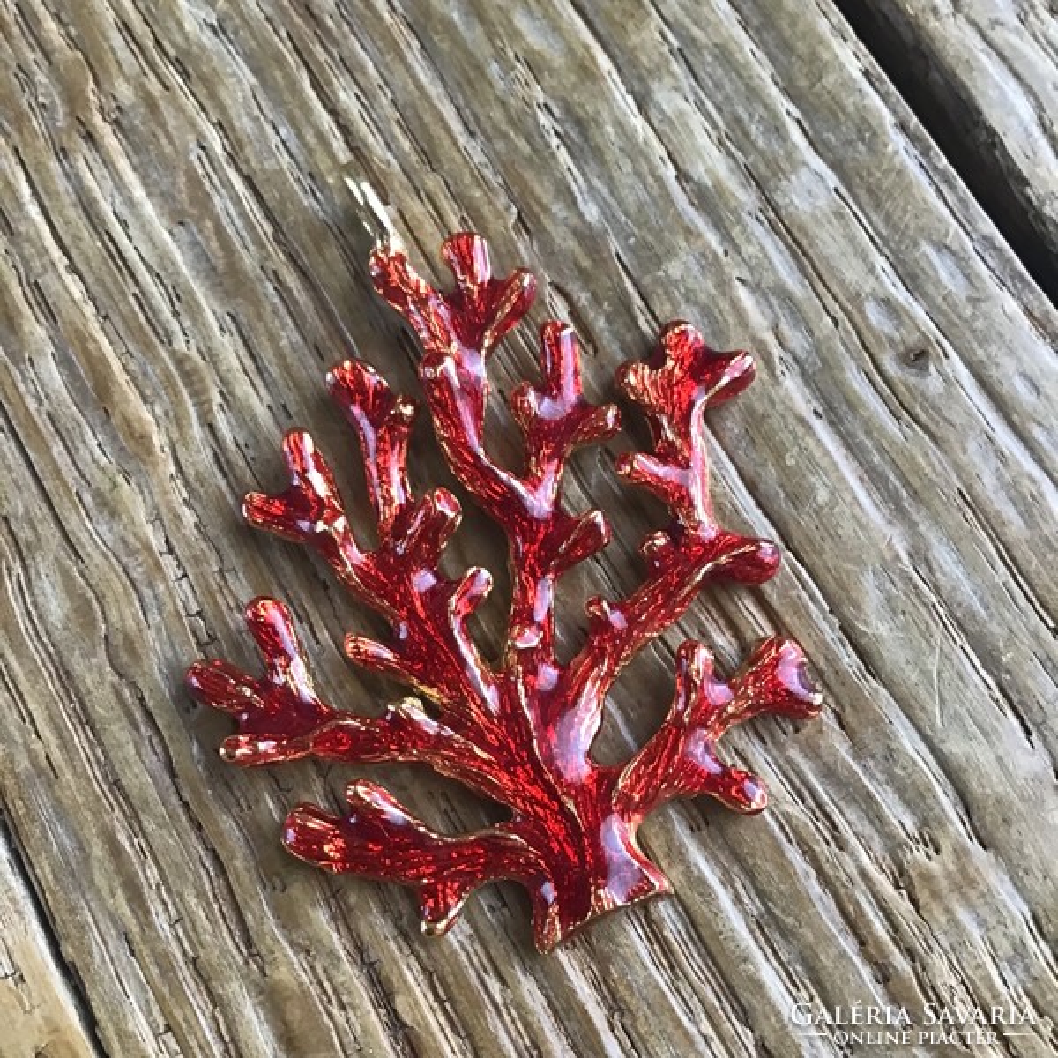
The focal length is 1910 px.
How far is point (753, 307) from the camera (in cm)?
18.1
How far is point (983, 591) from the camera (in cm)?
17.2
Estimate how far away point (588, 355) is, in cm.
18.2
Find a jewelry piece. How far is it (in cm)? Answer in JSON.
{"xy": [431, 614], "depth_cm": 17.2}
